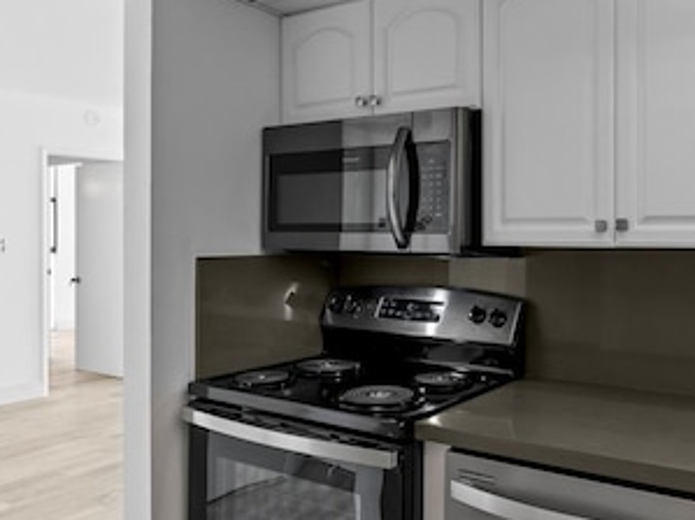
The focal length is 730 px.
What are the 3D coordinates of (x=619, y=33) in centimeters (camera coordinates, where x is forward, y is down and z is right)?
(179, -59, 71)

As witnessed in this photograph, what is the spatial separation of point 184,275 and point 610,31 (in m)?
1.42

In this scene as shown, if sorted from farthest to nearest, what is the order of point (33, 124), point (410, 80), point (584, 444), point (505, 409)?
point (33, 124) > point (410, 80) > point (505, 409) > point (584, 444)

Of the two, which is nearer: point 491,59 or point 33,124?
point 491,59

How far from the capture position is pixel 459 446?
1716 mm

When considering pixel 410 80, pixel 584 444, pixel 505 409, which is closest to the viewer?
pixel 584 444

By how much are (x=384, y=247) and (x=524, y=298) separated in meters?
0.50

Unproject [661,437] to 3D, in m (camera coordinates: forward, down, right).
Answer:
(1.59, 0.41, 0.72)

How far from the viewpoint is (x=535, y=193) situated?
1955 millimetres

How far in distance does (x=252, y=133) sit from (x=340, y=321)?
72cm

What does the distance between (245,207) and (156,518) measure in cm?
98

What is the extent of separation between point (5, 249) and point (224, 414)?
452 centimetres

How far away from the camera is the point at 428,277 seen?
2.48 meters

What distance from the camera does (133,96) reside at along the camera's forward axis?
2241 millimetres

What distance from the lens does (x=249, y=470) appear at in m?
2.09

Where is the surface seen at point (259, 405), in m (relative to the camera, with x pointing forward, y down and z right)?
(2.06, 0.40, -0.23)

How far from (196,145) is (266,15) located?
55cm

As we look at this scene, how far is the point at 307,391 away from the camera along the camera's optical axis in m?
2.14

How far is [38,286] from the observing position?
6.22m

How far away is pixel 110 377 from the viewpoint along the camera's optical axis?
23.0 feet

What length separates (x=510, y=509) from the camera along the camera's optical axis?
1.59 meters

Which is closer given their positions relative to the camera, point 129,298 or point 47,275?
point 129,298

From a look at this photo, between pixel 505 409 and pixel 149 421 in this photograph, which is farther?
pixel 149 421
